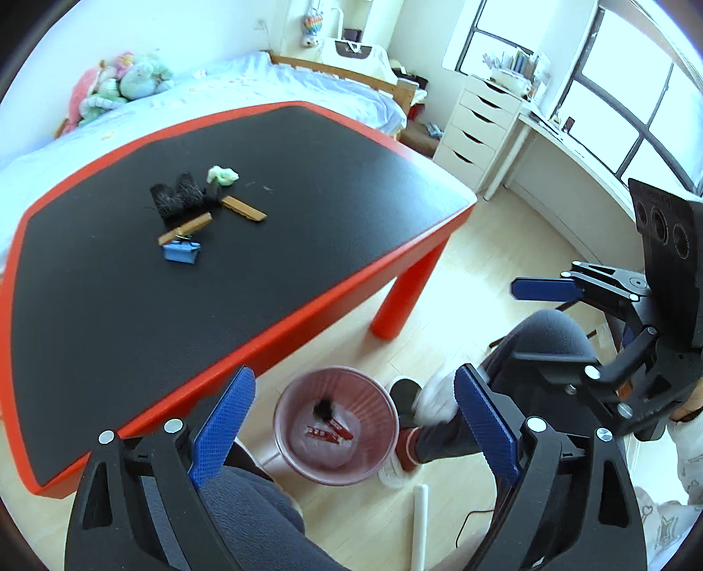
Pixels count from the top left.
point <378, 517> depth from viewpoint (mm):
471
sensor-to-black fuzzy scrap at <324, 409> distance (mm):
575
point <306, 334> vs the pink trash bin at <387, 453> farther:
pink trash bin at <387, 453>
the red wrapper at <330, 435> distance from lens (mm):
550
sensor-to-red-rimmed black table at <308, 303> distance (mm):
215
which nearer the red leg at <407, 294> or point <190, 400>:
point <190, 400>
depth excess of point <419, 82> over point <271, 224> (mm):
1342
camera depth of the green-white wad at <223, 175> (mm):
270
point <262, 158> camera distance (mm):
331
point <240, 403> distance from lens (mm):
97
